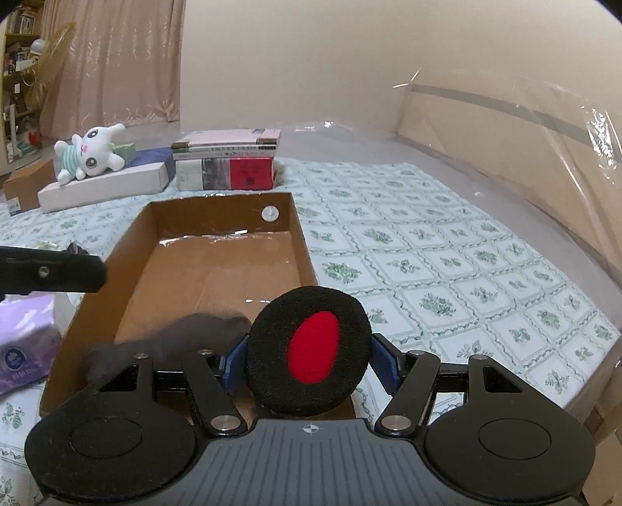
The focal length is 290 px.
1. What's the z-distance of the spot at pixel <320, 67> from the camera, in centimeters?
Its depth is about 120.7 cm.
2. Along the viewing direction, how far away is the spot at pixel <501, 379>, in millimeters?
It's about 68 mm away.
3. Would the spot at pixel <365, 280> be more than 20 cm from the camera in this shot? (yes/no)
Yes.
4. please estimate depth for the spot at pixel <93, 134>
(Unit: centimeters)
I'd say 46.8 cm.
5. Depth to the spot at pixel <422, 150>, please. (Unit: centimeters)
Maybe 118.3 cm.
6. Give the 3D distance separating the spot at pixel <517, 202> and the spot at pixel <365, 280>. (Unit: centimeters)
It's about 75.7 cm.
